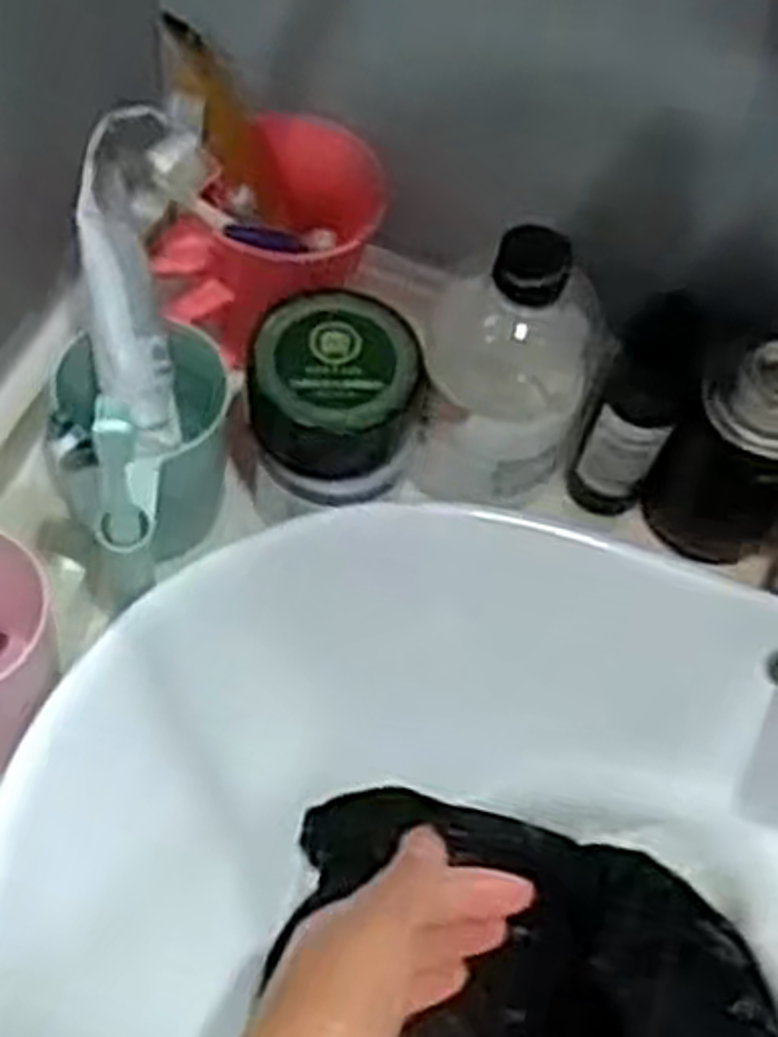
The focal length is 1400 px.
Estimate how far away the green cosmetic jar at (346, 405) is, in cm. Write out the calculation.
Edge pixels: (335, 287), (334, 507)
True size ≈ 9.9 cm
Size in pixels = √((335 − 334)² + (507 − 287)²) = 220 px
Depth = focal length × true size ÷ size in pixels = 1400 × 9.9 ÷ 220 = 63.0 cm
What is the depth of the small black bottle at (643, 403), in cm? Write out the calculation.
Edge pixels: (686, 295), (597, 514)
True size ≈ 10.7 cm
Size in pixels = √((686 − 597)² + (514 − 295)²) = 236 px
Depth = focal length × true size ÷ size in pixels = 1400 × 10.7 ÷ 236 = 63.5 cm
